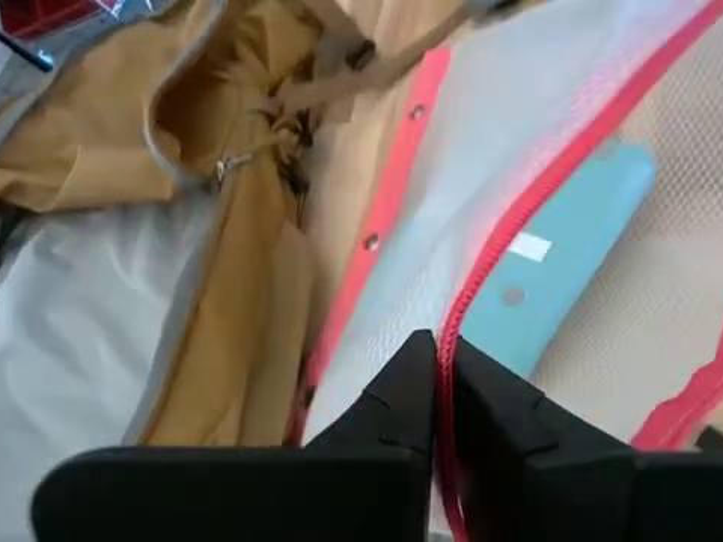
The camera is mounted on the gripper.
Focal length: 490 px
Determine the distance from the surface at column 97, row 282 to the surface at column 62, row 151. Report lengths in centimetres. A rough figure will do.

10 cm.

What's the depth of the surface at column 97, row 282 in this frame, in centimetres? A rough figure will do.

36 cm.

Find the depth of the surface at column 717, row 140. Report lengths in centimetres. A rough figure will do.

25 cm.

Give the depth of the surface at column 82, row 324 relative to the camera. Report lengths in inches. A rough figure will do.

14 in.

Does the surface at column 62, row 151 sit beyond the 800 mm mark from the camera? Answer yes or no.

No.

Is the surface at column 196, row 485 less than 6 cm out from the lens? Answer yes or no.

Yes.

